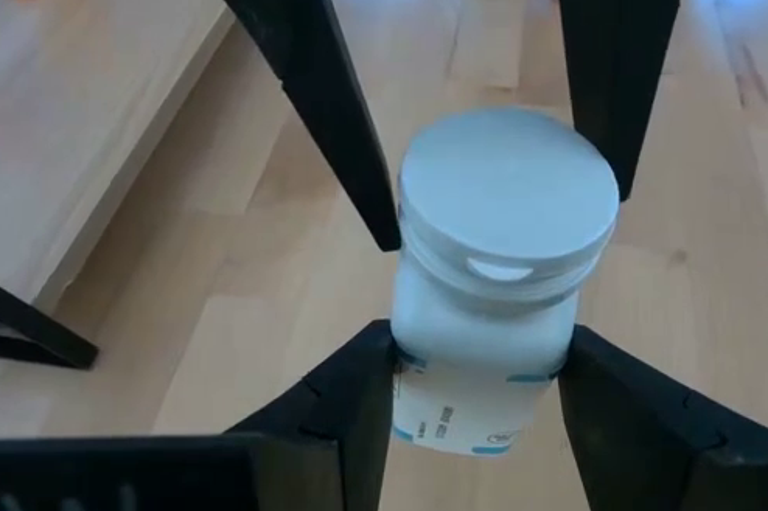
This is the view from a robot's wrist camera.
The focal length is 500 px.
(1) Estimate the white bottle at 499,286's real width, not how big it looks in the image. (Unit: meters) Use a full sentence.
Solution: Side to side, the width of the white bottle at 499,286 is about 0.034 meters.
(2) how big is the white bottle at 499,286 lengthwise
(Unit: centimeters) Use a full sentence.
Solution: End to end, the white bottle at 499,286 spans about 7.9 centimeters.
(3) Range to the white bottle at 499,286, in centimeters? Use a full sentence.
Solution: Seen from the camera, the white bottle at 499,286 lies at a depth of 8.3 centimeters.
